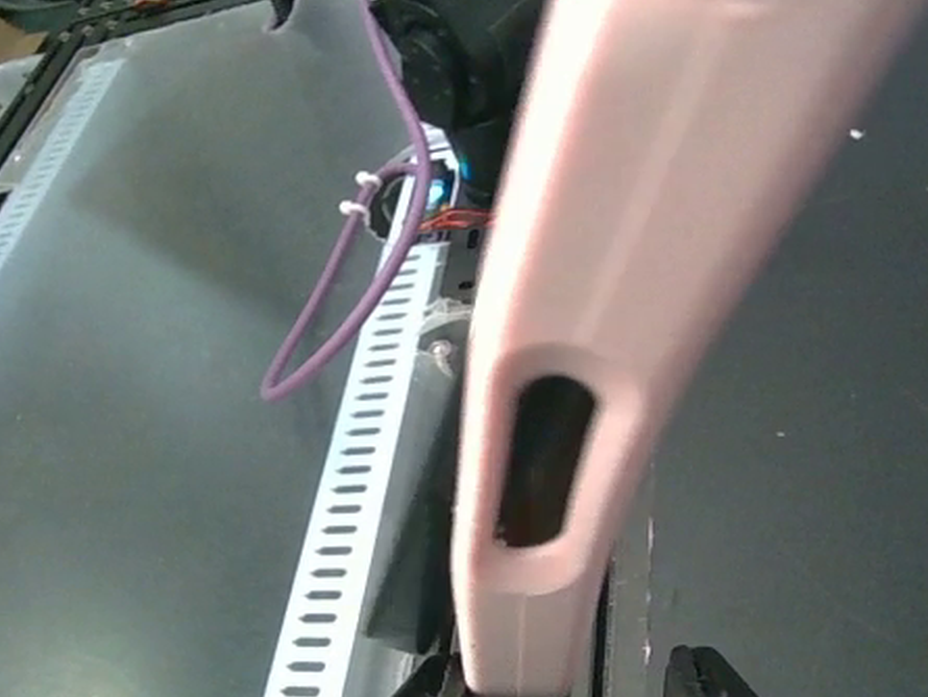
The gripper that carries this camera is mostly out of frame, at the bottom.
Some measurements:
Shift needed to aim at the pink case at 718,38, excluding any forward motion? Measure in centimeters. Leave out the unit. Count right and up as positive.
[+0.6, +7.0]
